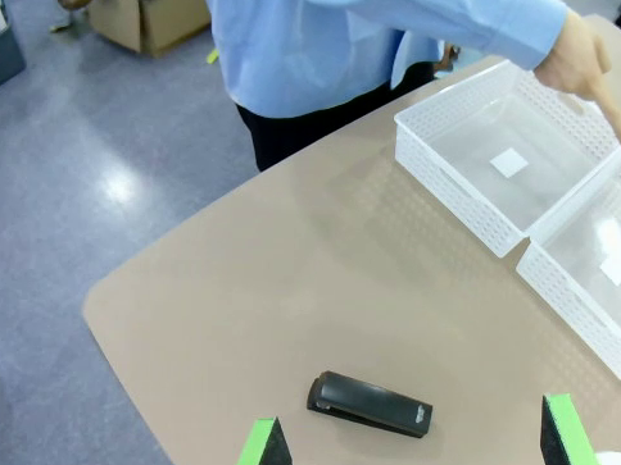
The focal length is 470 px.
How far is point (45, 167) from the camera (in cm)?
156.4
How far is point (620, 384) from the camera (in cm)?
51.0
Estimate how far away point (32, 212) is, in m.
1.468
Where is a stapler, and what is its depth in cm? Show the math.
Position in the image: (370, 406)
Endpoints: (311, 388), (430, 420)
Apparent size = √((430 − 311)² + (420 − 388)²) = 123 px
Physical size ≈ 11.7 cm
Depth = focal length × physical size / apparent size = 470 × 11.7 / 123 = 44.7 cm
